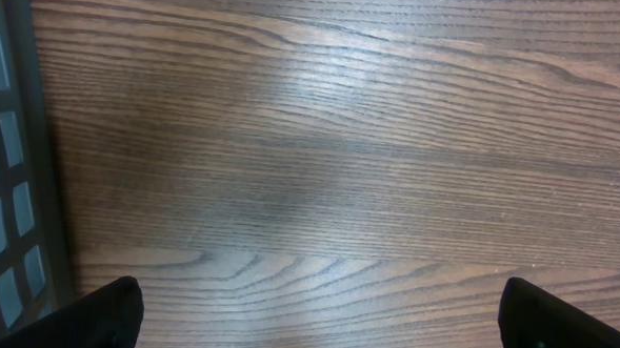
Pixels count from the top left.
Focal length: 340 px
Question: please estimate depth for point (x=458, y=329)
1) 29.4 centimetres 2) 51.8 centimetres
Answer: 1

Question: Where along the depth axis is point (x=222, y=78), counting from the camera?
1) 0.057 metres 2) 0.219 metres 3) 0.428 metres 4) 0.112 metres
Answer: 2

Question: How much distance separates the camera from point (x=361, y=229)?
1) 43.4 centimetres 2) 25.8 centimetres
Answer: 2

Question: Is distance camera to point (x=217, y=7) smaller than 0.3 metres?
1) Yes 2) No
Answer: 1

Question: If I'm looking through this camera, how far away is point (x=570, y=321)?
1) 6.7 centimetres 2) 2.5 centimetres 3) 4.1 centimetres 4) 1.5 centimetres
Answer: 1

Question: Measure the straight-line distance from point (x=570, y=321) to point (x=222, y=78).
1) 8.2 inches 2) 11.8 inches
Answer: 1

